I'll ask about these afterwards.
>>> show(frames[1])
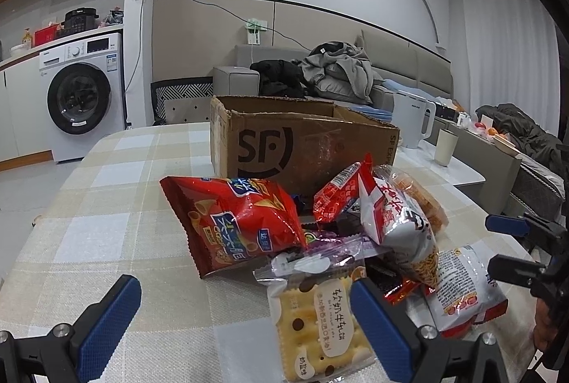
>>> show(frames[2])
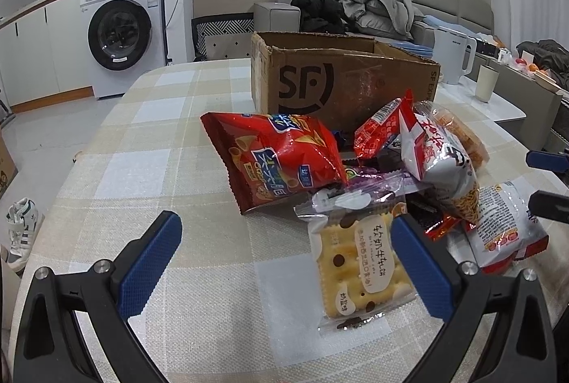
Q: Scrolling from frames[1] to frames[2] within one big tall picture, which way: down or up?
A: down
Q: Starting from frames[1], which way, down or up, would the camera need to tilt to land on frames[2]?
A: down
